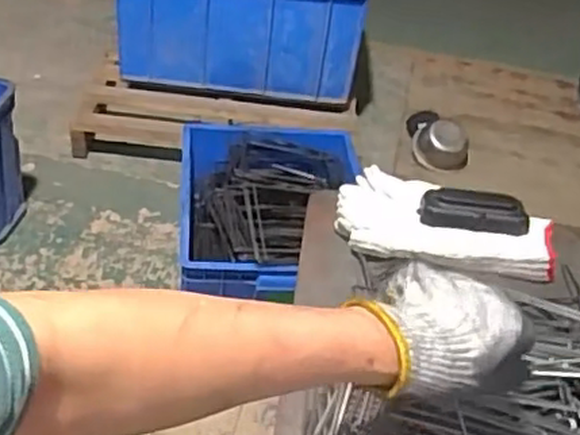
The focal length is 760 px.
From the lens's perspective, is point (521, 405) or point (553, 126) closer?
point (521, 405)

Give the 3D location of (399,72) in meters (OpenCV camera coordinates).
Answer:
(0.361, -0.480, 2.514)

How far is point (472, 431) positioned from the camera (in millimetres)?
548

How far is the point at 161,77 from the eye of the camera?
2271 millimetres

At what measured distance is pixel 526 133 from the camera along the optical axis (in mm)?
2289

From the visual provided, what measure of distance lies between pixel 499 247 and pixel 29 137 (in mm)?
1591

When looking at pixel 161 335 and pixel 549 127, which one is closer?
pixel 161 335

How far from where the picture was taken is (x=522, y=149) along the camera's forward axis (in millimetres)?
2269

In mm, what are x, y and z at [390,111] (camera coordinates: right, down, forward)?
(325, -345, 2479)

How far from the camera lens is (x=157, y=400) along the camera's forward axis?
0.354m

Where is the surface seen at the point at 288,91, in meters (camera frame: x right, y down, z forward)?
(-0.004, -0.374, 2.244)

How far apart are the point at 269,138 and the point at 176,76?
552mm

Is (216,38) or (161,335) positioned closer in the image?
(161,335)

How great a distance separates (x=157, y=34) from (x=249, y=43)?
0.271 m

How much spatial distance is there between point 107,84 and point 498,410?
6.166 feet

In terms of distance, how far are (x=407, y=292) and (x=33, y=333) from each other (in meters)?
0.242

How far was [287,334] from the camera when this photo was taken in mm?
396

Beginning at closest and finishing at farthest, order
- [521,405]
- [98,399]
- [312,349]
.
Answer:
[98,399]
[312,349]
[521,405]

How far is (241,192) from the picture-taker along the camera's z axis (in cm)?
167.4

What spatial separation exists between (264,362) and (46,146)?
180.6cm

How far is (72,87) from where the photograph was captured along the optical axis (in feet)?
7.529

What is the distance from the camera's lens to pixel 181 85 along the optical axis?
2207 mm

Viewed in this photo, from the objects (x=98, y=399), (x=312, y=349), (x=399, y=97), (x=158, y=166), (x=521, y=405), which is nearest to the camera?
(x=98, y=399)
